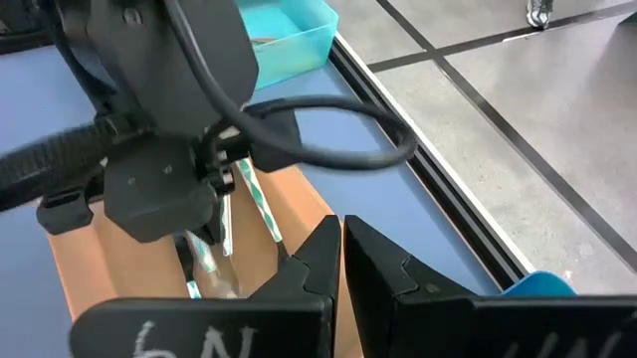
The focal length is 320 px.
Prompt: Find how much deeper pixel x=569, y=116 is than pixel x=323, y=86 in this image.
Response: 1.136 m

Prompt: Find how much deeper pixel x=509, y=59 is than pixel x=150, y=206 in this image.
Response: 1.625 m

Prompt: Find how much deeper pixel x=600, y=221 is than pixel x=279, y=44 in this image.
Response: 0.884 m

